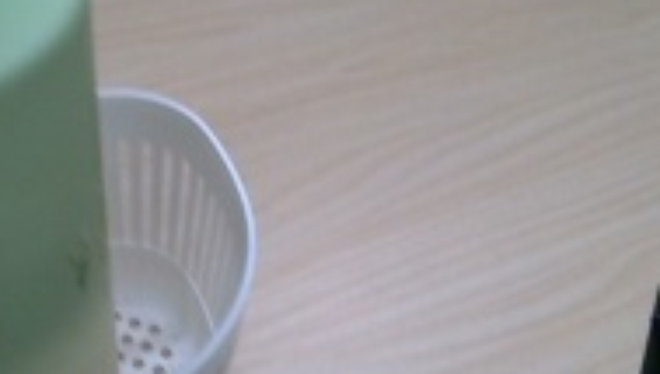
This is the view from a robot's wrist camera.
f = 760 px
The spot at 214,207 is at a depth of 24.4 centimetres.
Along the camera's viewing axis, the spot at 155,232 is 28.1 centimetres out.
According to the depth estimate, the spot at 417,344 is 31.7 centimetres from the camera.
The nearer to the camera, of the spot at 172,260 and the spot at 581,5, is the spot at 172,260.
